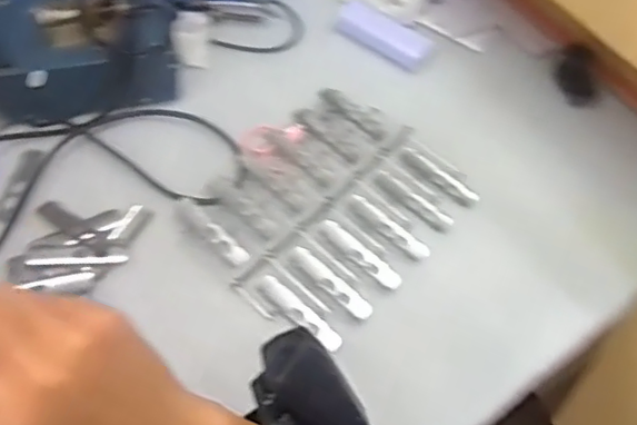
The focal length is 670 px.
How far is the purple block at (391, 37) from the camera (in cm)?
72.0
